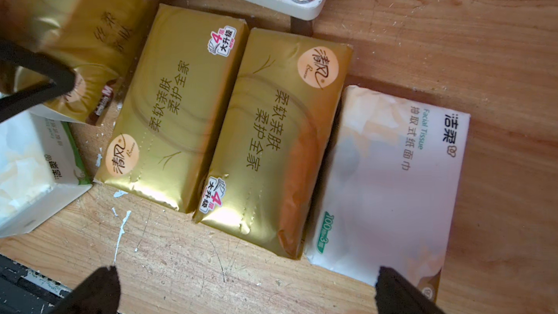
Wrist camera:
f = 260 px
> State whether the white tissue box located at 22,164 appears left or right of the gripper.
Left.
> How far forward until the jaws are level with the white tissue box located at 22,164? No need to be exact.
About 14 cm.
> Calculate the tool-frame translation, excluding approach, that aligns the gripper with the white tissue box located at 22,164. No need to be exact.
Left 22 cm, down 4 cm.
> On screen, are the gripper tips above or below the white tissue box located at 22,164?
Below.
